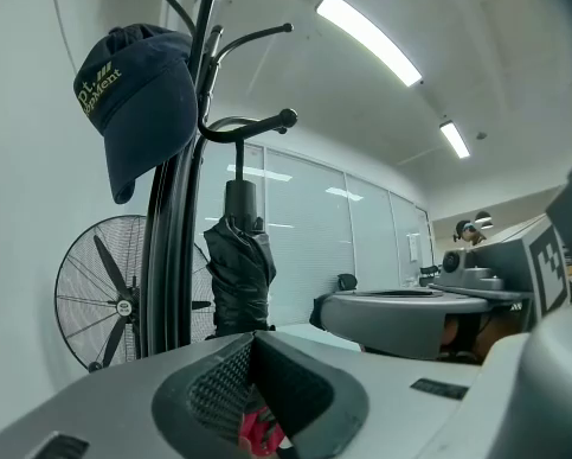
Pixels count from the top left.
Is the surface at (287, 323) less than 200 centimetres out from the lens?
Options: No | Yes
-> Yes
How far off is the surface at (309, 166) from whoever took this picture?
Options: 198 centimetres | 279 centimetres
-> 198 centimetres
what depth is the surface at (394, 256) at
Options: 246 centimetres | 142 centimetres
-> 246 centimetres
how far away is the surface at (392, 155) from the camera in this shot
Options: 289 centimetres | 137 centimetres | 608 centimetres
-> 289 centimetres
